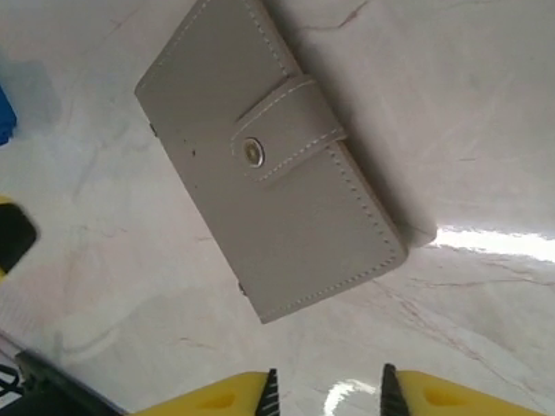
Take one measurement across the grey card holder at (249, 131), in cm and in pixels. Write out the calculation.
Actual size ≈ 10.4 cm
Edges: (186, 17), (339, 291)
Size in pixels = √((339 − 186)² + (291 − 17)²) = 314 px
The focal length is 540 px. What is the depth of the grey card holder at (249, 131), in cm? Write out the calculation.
Depth = focal length × actual size ÷ size in pixels = 540 × 10.4 ÷ 314 = 17.9 cm
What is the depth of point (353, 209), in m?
0.16
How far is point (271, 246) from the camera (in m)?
0.19
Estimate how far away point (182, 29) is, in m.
0.18
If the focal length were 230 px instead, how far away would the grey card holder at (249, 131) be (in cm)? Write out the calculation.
Depth = focal length × actual size ÷ size in pixels = 230 × 10.4 ÷ 314 = 7.6 cm
